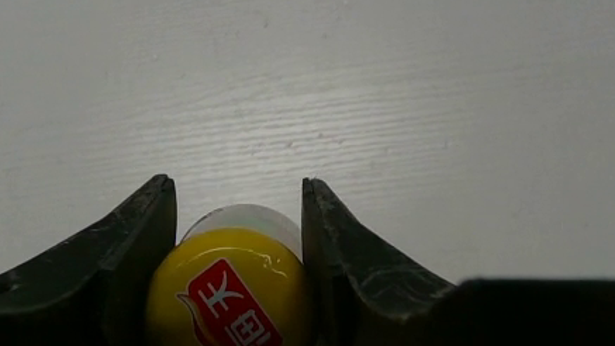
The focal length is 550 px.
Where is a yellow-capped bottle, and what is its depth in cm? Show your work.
Position in the image: (231, 304)
Edges: (147, 325), (309, 293)
Size in pixels = sqrt((309 - 147)^2 + (325 - 293)^2) = 165 px
Actual size ≈ 3.1 cm
Depth = focal length * actual size / size in pixels = 550 * 3.1 / 165 = 10.3 cm
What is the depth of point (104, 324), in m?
0.078
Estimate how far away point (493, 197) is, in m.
0.311
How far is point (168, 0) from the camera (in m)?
0.329
